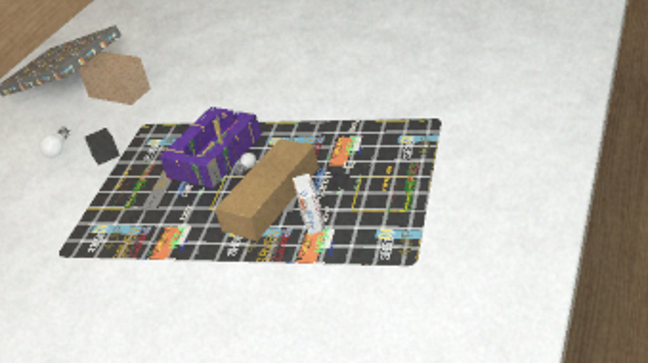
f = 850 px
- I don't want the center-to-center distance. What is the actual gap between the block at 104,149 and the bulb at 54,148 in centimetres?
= 4.3
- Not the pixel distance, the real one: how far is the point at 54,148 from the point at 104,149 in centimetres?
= 8.1
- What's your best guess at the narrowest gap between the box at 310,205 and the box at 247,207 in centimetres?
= 2.5
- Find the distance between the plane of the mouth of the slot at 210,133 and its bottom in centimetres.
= 2.6
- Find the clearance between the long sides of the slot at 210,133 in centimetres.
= 3.6
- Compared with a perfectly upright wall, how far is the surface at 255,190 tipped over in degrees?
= 90
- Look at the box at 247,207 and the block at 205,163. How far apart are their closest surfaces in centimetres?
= 6.3
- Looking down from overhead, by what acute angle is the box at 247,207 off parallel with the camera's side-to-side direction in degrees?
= 60
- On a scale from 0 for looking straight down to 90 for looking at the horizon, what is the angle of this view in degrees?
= 52
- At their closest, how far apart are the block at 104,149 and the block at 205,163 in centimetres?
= 10.3
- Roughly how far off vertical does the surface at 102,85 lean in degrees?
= 0
